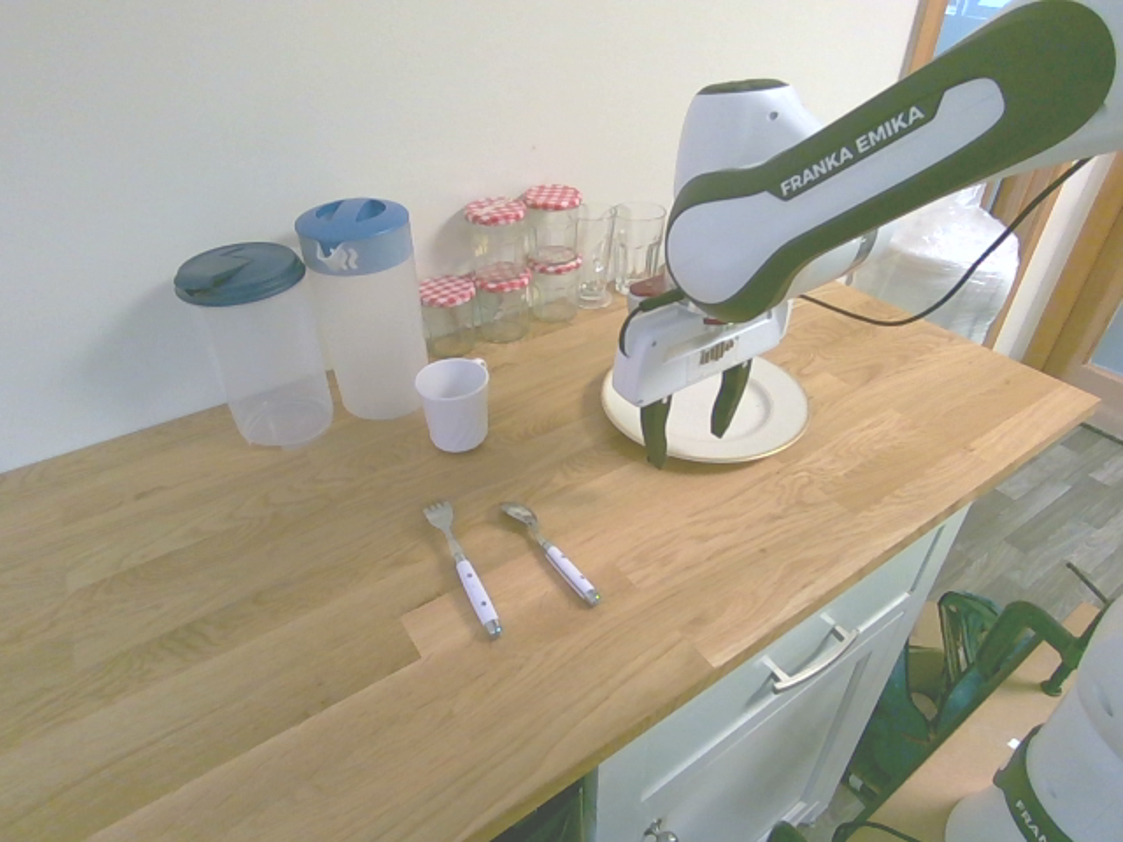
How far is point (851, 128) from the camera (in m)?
0.359
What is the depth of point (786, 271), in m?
0.414
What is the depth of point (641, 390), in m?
0.602
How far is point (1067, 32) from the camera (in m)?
0.290
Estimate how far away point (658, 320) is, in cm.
58.3
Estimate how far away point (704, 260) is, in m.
0.438
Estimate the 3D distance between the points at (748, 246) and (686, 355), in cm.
20.3
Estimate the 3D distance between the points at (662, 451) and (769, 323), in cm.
16.0
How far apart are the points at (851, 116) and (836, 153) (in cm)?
1.9
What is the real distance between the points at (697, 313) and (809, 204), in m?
0.204
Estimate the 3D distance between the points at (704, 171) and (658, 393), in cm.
19.3
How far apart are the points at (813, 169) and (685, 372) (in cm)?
26.6
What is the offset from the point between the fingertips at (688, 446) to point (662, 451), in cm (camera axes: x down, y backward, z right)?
0.4, 4.2, -3.4
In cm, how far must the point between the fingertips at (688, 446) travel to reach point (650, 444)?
5.6
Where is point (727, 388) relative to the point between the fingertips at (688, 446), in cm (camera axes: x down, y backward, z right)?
-6.0, 2.1, 3.5
